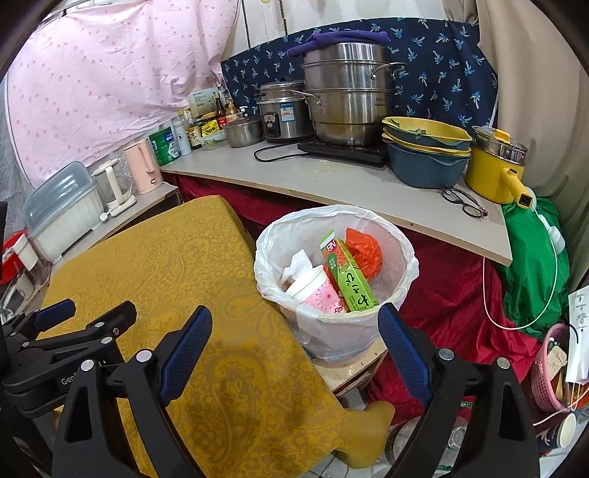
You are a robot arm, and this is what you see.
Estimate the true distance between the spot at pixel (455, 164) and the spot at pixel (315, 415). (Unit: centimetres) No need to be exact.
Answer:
About 53 centimetres, straight-line.
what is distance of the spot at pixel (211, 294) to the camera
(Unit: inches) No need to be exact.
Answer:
Maybe 14 inches.
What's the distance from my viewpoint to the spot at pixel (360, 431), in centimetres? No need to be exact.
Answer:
20 centimetres, roughly.
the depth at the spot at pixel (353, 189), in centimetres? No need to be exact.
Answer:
Looks like 49 centimetres.
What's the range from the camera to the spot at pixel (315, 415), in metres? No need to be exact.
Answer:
It's 0.20 metres away.
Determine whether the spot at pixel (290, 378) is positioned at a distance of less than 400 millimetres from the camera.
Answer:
Yes
